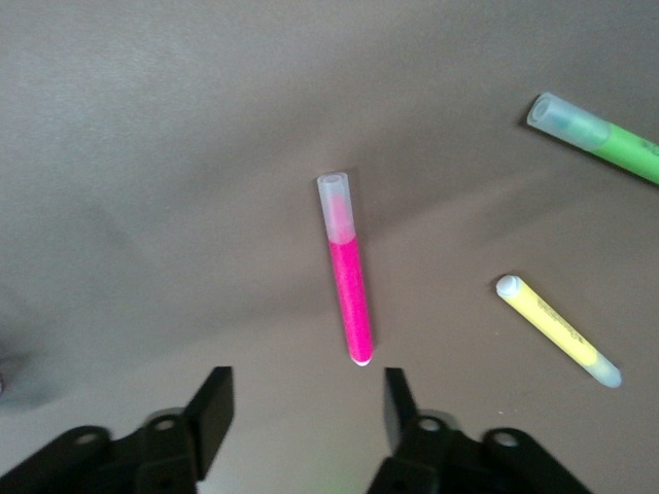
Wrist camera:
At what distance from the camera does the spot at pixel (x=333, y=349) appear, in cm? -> 27.7 centimetres.
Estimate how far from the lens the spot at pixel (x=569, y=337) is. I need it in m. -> Close to 0.262 metres.
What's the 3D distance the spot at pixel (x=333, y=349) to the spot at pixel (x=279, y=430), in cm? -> Just about 10.2 centimetres.
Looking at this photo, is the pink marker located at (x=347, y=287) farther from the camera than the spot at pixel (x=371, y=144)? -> Yep.
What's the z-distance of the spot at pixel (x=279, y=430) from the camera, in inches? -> 12.8 inches, roughly.
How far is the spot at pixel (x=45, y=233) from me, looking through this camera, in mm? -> The depth is 226 millimetres.
